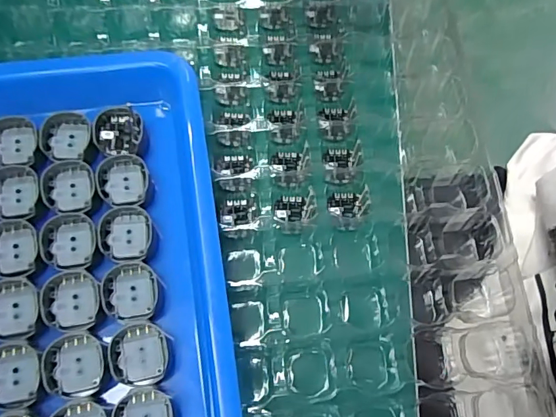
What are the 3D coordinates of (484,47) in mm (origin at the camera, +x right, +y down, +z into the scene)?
(562, -431, 1220)

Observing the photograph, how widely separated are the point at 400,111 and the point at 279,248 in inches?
4.81

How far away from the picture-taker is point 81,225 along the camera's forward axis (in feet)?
0.757

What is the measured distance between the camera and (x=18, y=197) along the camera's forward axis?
0.774 ft

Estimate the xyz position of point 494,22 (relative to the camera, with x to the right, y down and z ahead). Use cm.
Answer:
(61.2, -52.1, 127.4)

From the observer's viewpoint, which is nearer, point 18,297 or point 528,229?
point 18,297

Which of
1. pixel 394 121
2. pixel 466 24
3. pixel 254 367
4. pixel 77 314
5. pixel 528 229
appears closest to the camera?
pixel 77 314

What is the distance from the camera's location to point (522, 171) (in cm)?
40.1

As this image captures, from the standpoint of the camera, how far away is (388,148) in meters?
0.289

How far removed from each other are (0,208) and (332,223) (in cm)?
16.6

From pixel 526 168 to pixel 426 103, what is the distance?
0.550 ft

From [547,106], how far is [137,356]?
127.3 centimetres

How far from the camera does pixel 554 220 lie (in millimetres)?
320

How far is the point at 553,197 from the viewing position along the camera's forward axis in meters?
0.328

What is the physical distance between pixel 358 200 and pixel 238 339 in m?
0.108

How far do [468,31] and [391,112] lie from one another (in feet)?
3.713

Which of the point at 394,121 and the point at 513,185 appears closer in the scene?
the point at 394,121

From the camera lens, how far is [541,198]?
342 mm

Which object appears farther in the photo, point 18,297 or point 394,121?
point 394,121

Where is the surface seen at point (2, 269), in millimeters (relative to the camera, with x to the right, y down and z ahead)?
(-129, 30, 220)

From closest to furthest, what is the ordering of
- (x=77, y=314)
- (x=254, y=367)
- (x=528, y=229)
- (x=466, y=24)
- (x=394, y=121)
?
(x=77, y=314), (x=254, y=367), (x=394, y=121), (x=528, y=229), (x=466, y=24)

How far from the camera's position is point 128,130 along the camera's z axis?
252 mm

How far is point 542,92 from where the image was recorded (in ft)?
3.846
